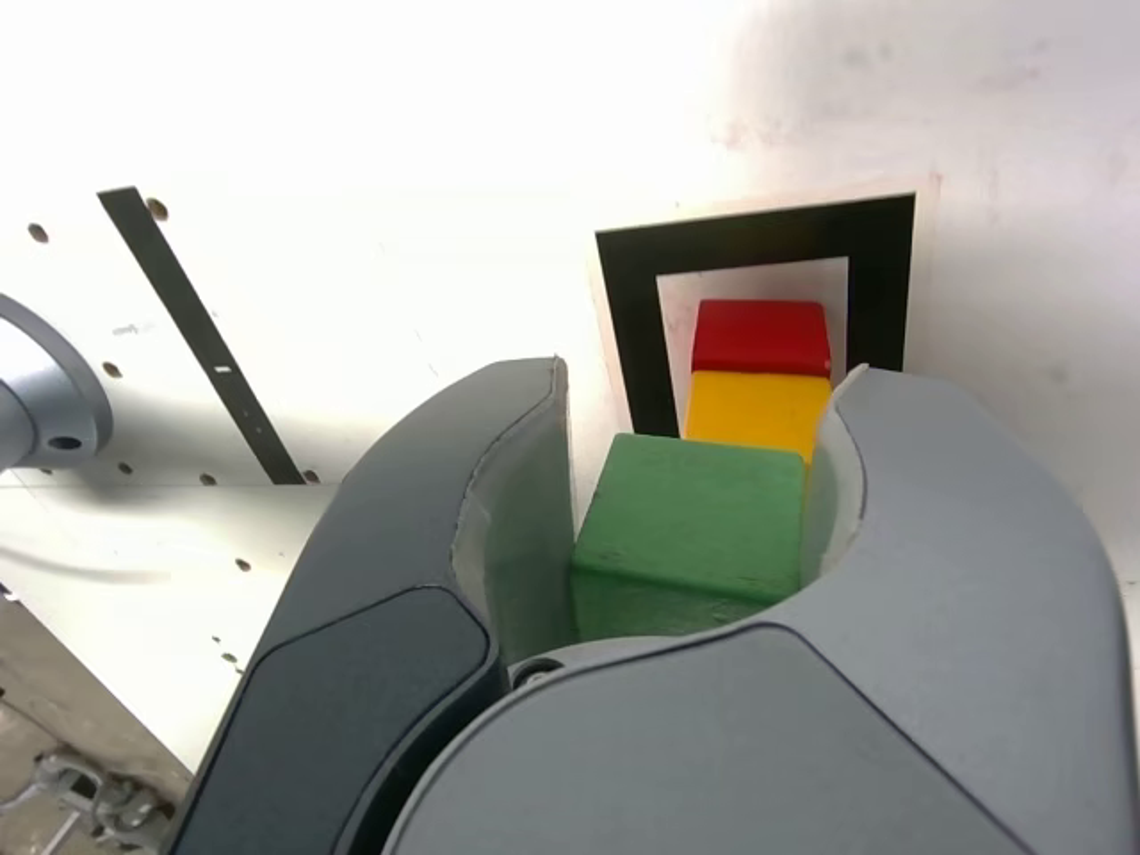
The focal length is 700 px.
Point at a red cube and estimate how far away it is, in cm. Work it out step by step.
Pixel: (750, 337)
Edge pixels: (694, 334), (828, 339)
Size in pixels = sqrt((828 - 694)**2 + (339 - 334)**2) = 134 px
Actual size ~ 4.0 cm
Depth = focal length * actual size / size in pixels = 700 * 4.0 / 134 = 20.9 cm
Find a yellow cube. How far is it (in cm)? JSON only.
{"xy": [761, 410], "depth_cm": 19.1}
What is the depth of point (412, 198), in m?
0.238
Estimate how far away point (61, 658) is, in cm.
251.2
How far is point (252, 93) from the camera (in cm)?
22.8
